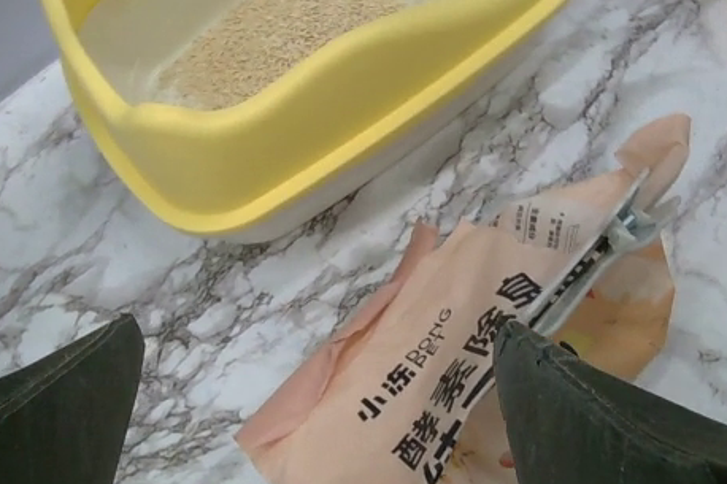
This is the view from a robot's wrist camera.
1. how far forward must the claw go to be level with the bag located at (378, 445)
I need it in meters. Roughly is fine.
0.03 meters.
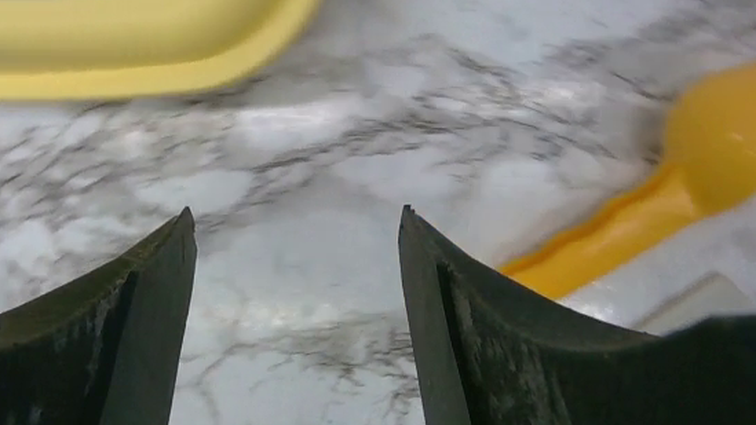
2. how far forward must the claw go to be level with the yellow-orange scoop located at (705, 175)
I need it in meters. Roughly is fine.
0.06 meters.
